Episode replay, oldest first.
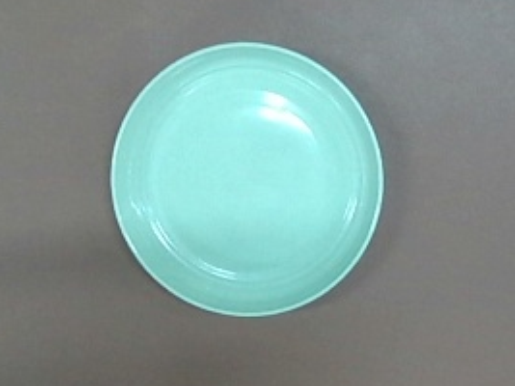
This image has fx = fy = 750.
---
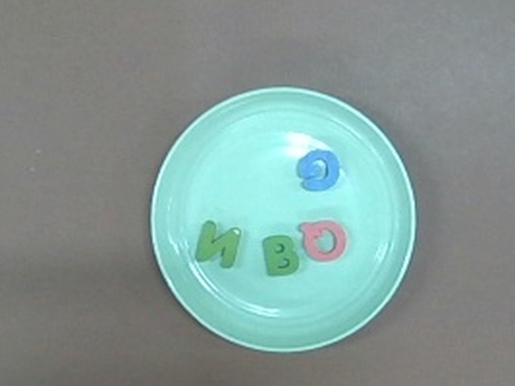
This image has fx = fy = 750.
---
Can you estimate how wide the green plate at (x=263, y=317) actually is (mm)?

around 199 millimetres

